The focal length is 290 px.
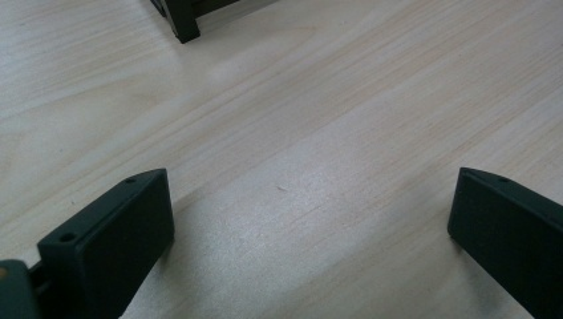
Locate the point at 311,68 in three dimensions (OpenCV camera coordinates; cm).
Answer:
(1.8, -5.4, 17.1)

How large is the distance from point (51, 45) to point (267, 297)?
0.20 meters

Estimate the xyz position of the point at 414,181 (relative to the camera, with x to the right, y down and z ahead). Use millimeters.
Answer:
(65, 10, 139)

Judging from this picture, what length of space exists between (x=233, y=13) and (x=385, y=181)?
0.15 m

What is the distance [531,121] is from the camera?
0.15 meters

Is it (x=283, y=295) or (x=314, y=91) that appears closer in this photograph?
(x=283, y=295)

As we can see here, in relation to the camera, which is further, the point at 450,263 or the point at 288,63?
the point at 288,63

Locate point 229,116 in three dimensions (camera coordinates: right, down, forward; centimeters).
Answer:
(-2.9, -2.4, 15.7)

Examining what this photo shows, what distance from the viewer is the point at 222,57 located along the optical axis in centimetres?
17.6

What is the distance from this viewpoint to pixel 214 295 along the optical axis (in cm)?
11.9

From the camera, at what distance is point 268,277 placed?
12.2 cm

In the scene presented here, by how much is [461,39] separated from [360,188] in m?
0.13

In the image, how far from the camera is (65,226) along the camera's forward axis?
0.221 ft

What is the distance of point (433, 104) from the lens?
15.9 cm

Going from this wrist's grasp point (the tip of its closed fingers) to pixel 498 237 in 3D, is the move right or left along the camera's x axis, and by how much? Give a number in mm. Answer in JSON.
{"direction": "right", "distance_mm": 51}

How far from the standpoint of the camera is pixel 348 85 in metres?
0.17

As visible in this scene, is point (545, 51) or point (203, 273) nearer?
point (203, 273)

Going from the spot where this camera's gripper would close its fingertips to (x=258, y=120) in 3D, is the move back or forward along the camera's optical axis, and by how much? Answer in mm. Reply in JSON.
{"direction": "forward", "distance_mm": 42}

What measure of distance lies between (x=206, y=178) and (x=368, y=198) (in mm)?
78

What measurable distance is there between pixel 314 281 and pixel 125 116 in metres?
0.13

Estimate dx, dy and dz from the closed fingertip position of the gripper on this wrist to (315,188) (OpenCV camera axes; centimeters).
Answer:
(0.7, 0.6, 2.5)

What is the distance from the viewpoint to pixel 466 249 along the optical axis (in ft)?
0.30

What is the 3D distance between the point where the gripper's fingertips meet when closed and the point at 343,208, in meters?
0.03

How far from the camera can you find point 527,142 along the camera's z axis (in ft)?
0.48

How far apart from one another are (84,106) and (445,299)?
20.3 cm
